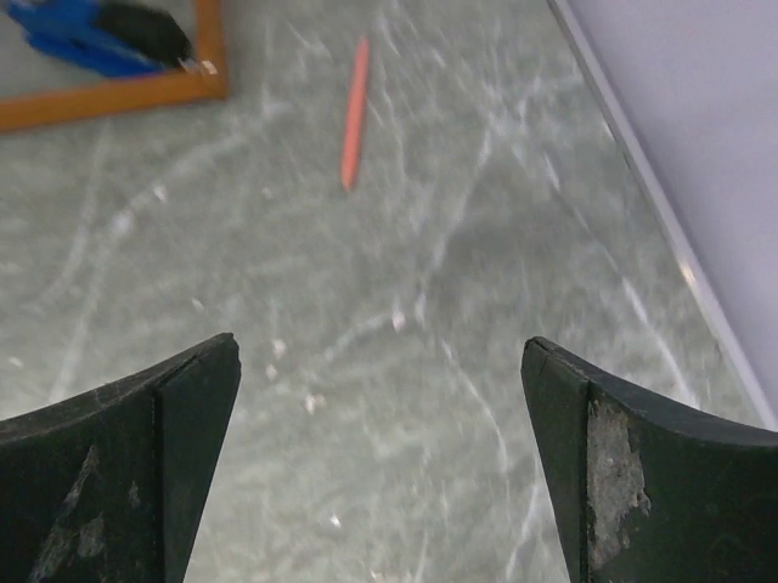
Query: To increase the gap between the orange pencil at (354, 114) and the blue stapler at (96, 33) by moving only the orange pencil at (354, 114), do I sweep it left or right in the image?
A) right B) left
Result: A
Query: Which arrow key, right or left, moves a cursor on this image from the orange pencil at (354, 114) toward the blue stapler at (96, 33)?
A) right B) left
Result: B
